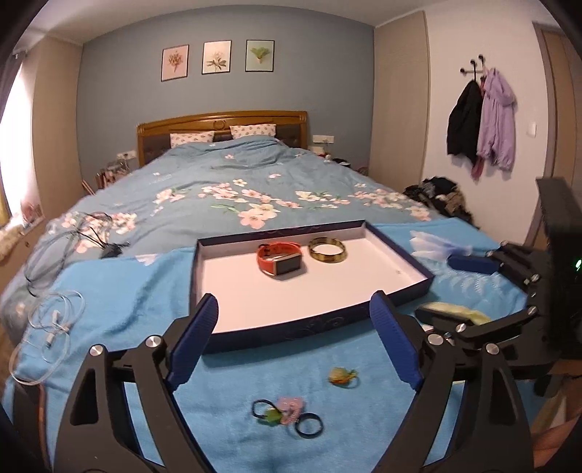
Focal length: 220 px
Before the grasp: does the orange-strapped watch fit within a 10 centimetres grip aperture? (Y/N)
Answer: Y
Camera distance of the blue quilt at x=249, y=183? Round it. Answer in a sentence.
Answer: From the viewpoint of this photo, the blue quilt at x=249, y=183 is 96 centimetres away.
Of the orange-strapped watch and the wooden headboard, which is a longer way from the camera? Answer in a sentence.
Answer: Comparing the orange-strapped watch with the wooden headboard, the object at greater depth is the wooden headboard.
